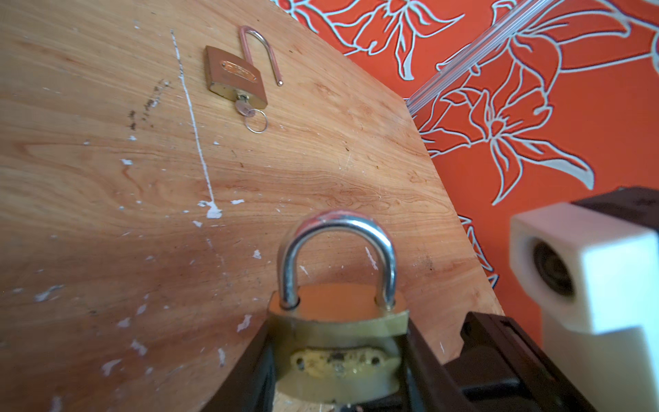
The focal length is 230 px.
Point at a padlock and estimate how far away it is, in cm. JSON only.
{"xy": [358, 355], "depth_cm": 7.5}
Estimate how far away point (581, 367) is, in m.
0.09
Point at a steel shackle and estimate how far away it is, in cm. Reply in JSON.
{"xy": [355, 222], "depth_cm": 6.6}
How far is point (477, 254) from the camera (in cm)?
59.2
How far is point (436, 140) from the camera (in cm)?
69.3
